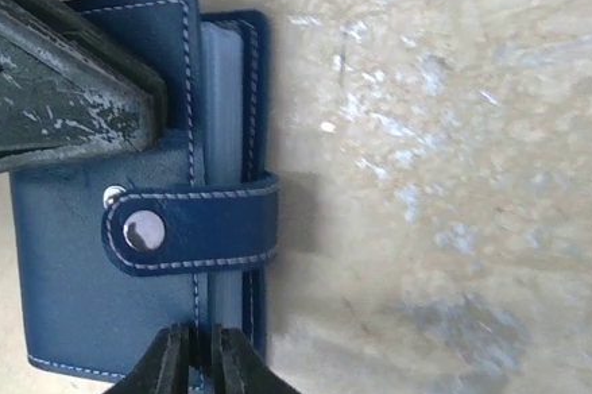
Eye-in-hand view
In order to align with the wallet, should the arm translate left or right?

left

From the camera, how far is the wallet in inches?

approximately 6 inches

